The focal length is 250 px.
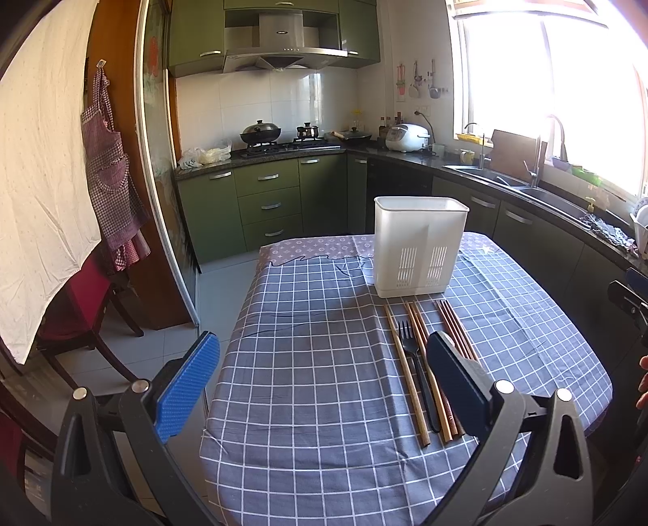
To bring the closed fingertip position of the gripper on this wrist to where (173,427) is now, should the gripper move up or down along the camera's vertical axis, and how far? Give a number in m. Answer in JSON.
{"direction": "down", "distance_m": 0.021}

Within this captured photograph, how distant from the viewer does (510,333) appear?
30.9 cm

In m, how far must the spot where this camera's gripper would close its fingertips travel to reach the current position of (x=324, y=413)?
0.175

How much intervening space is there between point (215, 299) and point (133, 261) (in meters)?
0.640

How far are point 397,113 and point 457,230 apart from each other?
1955 mm

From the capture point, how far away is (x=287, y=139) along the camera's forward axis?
2.074 m

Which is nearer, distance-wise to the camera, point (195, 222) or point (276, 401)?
point (276, 401)

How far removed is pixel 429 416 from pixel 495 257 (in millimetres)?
456

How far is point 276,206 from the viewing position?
181.5cm

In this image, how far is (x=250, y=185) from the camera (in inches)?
65.00

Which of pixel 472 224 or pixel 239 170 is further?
pixel 239 170

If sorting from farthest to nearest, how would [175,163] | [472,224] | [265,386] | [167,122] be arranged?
[175,163], [167,122], [472,224], [265,386]

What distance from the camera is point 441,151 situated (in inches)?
59.92

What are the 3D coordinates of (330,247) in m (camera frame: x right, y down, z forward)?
(0.020, -0.040, 0.576)

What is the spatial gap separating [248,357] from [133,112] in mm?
1130

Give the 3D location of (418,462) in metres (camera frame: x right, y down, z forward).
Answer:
(0.098, 0.201, 0.180)

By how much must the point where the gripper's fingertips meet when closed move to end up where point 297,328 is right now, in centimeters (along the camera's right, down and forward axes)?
(-3.7, 6.0, 23.3)

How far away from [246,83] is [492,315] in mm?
2330

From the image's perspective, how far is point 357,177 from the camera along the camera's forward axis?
177.6 centimetres

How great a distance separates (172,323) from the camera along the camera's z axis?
4.295 ft

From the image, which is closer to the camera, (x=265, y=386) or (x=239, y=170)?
(x=265, y=386)

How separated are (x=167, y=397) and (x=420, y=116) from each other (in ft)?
7.104

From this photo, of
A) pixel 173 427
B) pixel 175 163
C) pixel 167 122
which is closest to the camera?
pixel 173 427

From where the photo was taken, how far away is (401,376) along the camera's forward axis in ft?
0.919

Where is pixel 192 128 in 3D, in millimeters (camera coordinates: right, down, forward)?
(-1098, -1157, 1678)

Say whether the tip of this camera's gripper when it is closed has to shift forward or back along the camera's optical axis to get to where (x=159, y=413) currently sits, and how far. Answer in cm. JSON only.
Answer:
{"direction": "back", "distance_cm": 7.4}

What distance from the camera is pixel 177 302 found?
1.234 m
